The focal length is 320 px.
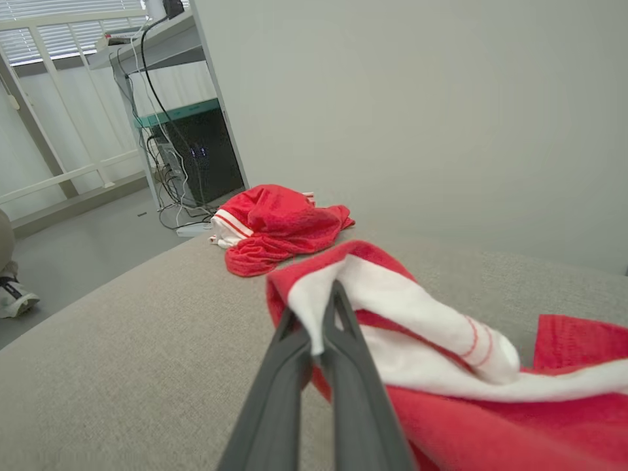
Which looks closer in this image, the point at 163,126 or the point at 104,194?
the point at 163,126

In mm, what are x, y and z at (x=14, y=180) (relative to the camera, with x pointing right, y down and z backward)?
(-1850, -339, -1964)

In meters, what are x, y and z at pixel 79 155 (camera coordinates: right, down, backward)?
(-1.582, -0.540, -2.192)

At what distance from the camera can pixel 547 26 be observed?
456mm

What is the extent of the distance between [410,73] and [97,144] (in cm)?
235.2

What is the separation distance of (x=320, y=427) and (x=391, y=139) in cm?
60.6

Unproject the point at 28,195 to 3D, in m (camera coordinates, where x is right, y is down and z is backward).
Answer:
(-1.821, -0.254, -2.034)

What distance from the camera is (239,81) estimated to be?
899 mm

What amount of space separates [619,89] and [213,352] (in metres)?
0.604

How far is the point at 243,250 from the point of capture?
0.395 m

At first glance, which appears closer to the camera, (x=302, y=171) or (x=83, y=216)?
(x=302, y=171)

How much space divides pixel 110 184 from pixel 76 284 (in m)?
1.170

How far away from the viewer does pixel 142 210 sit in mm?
2134

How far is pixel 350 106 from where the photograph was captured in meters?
0.714

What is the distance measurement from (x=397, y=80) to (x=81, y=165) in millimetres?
2364

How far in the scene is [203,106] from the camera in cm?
186.4

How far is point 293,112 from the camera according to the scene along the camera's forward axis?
32.59 inches

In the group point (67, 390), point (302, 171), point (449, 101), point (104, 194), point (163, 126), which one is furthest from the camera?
point (104, 194)

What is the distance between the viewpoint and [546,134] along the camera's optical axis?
0.508 m

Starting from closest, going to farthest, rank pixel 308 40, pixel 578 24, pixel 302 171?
pixel 578 24 → pixel 308 40 → pixel 302 171

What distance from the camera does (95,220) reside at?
2.080 metres

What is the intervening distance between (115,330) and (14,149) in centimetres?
234.1

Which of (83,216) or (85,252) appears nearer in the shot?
(85,252)
